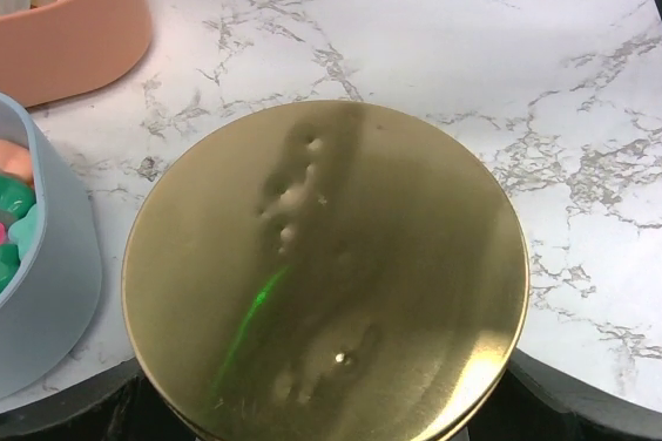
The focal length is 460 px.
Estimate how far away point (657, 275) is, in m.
0.162
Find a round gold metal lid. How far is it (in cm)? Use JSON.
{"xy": [325, 262], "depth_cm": 9.1}
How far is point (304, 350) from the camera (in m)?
0.084
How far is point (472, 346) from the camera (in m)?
0.083
